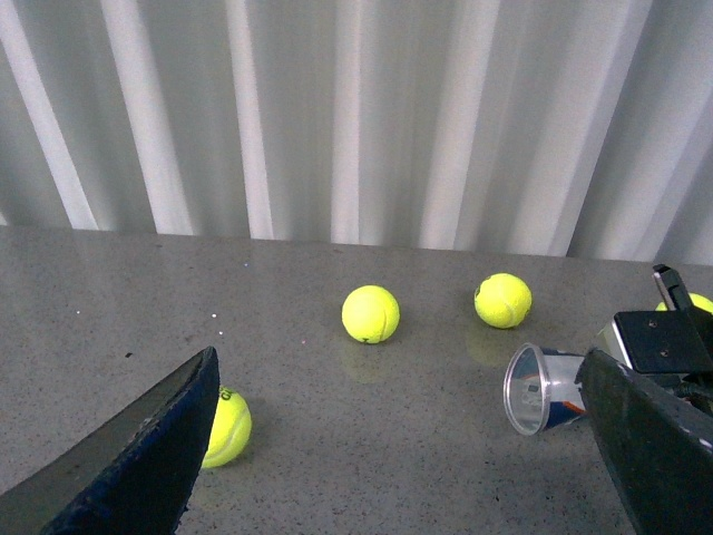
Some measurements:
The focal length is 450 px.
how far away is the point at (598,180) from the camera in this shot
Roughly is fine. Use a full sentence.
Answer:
The distance between the lens and the point at (598,180) is 70 centimetres.
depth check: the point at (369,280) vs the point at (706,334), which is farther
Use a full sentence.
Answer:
Looking at the point at (369,280) and the point at (706,334), the one further back is the point at (369,280).
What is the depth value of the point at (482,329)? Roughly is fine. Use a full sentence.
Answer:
As far as I can tell, the point at (482,329) is 57 centimetres from the camera.
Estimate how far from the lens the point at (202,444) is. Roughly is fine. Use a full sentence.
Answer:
The point at (202,444) lies at roughly 9 centimetres from the camera.
